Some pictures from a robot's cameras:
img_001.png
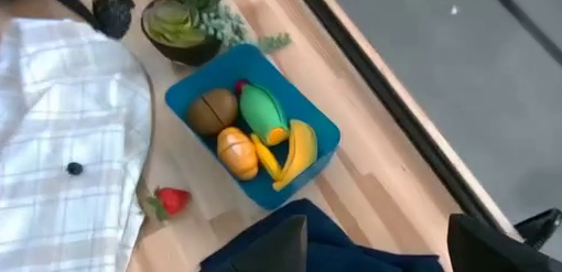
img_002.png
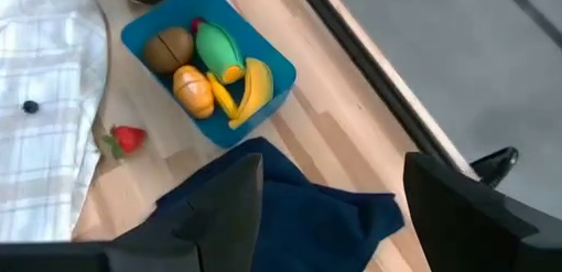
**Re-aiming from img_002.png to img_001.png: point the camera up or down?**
Up.

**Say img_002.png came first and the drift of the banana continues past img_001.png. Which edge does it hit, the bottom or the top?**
The bottom.

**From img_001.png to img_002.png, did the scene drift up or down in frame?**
Up.

